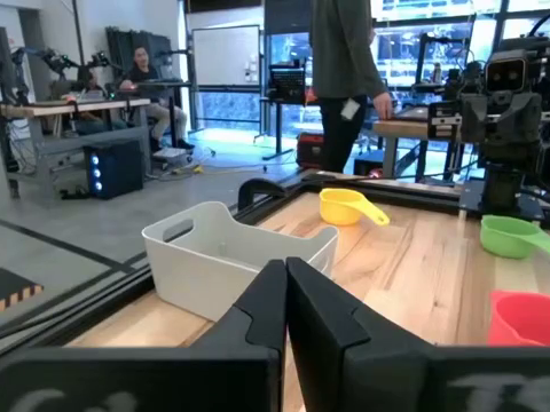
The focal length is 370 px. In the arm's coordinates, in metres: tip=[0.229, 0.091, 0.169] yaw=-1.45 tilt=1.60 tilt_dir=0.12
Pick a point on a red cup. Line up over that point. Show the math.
Red cup: pixel (536, 319)
Spot straight below the gripper: below the image
Error right in the image: about 0.256 m
Error up in the image: about 0.190 m
Image right, in the arm's axes = (cos(yaw), sin(yaw)) = (cos(-1.45), sin(-1.45)) = (0.121, -0.993)
Image up, in the arm's axes = (-sin(yaw), cos(yaw)) = (0.993, 0.121)
Move = error right * image right + error up * image up = 0.256 * (0.121, -0.993) + 0.190 * (0.993, 0.121) = (0.220, -0.231) m
New position = tip + move = (0.229, 0.091) + (0.220, -0.231) = (0.449, -0.140) m
Distance to move = sqrt(0.220^2 + (-0.231)^2) = 0.319 m
Lined up before moving (within 0.02 m)? 0.319 >= 0.02, so no
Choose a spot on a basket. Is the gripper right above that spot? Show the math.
Basket: pixel (207, 262)
Spot straight below the gripper: below the image
Error right in the image: about -0.049 m
Error up in the image: about 0.229 m
Image right, in the arm's axes = (cos(yaw), sin(yaw)) = (cos(-1.45), sin(-1.45)) = (0.121, -0.993)
Image up, in the arm's axes = (-sin(yaw), cos(yaw)) = (0.993, 0.121)
Move = error right * image right + error up * image up = -0.049 * (0.121, -0.993) + 0.229 * (0.993, 0.121) = (0.221, 0.076) m
New position = tip + move = (0.229, 0.091) + (0.221, 0.076) = (0.450, 0.167) m
Distance to move = sqrt(0.221^2 + 0.076^2) = 0.234 m
Lined up (within 0.02 m)? 0.234 >= 0.02, so no
